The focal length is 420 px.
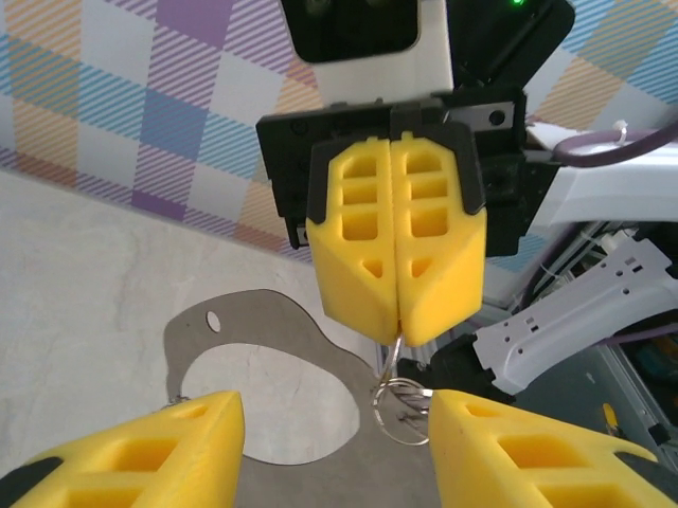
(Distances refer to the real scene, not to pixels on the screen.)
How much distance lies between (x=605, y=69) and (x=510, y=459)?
0.673 meters

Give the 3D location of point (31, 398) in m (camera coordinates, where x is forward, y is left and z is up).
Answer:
(0.388, 0.285, -0.135)

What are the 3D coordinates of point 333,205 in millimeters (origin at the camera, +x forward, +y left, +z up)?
(122, 0, 14)

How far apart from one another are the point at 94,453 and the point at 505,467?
6.3 centimetres

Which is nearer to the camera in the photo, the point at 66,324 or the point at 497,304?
the point at 66,324

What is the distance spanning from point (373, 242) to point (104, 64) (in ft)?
1.993

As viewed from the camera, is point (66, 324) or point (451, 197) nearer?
point (451, 197)

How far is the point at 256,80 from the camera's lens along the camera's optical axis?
1.886ft

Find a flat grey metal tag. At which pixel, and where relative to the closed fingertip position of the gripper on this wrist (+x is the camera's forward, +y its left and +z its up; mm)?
(275, 315), offset (491, 81, -50)

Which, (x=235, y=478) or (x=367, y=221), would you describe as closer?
(x=235, y=478)

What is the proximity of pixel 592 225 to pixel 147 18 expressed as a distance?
0.739m

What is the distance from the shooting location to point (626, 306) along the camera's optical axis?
374 millimetres

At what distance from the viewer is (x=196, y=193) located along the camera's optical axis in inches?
26.96

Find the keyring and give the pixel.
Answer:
[376, 405]

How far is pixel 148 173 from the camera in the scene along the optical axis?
0.662 metres

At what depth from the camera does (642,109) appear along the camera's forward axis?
0.600 meters

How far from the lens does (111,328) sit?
472 millimetres

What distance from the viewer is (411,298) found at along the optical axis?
10.1cm

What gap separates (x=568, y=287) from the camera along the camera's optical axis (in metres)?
0.419
